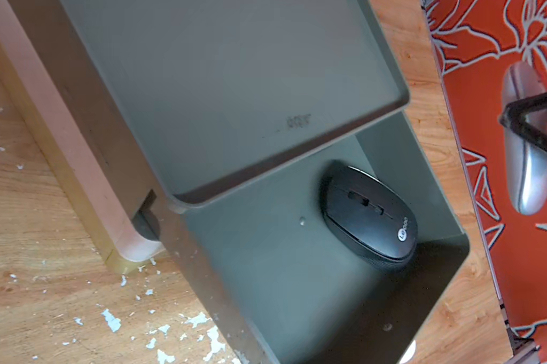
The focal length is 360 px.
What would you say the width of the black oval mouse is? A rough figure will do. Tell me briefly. Best guess: 6 cm.
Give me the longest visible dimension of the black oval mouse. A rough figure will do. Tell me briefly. close to 9 cm
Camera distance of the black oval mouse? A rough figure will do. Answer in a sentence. I'd say 28 cm.
